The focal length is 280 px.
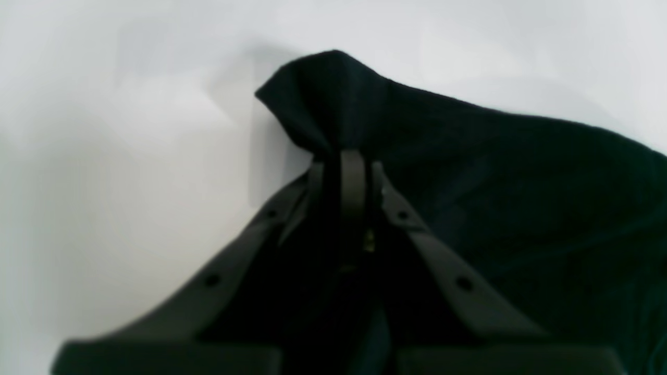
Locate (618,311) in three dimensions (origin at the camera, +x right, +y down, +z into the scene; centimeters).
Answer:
(15.9, 6.9, 15.8)

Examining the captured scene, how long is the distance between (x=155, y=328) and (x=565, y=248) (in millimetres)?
195

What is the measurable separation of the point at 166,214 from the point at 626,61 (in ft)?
0.957

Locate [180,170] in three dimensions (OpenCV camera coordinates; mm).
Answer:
(-74, -10, 131)

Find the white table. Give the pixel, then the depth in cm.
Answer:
(130, 182), 12.8 cm

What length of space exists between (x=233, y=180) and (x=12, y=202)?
92mm

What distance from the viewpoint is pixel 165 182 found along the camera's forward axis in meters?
0.130

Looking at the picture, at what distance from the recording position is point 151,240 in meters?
0.125

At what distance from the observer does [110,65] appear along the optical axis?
13.4 cm

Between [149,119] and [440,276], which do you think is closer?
[440,276]

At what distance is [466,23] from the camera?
0.171 meters

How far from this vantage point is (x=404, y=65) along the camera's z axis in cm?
15.9

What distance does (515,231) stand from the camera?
15.5cm

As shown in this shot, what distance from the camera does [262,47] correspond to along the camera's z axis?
0.149 meters

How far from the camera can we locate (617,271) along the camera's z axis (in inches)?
6.34

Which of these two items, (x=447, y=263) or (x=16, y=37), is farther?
(x=16, y=37)

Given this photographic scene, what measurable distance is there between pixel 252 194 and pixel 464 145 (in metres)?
0.112
